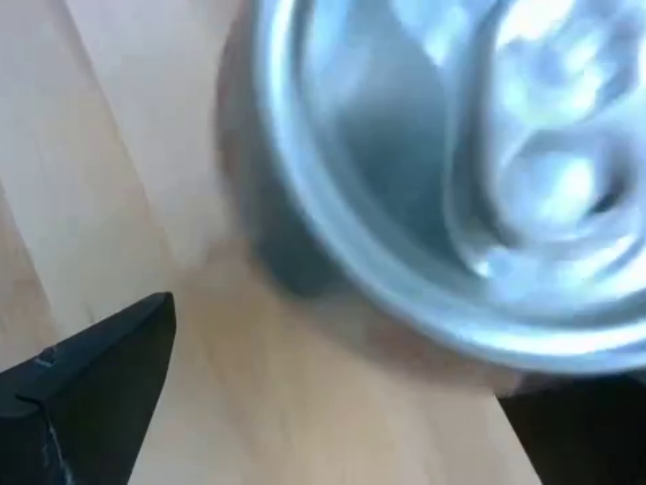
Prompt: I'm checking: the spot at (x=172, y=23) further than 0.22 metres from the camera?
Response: No.

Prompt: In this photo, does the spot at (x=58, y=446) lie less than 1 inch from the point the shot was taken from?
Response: No.

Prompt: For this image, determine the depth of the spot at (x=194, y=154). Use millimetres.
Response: 154 millimetres.

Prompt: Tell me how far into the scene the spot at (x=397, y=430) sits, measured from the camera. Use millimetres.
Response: 153 millimetres.

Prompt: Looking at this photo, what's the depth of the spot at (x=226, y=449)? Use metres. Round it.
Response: 0.15 metres.

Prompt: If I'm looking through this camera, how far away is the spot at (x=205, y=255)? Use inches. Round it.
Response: 6 inches.

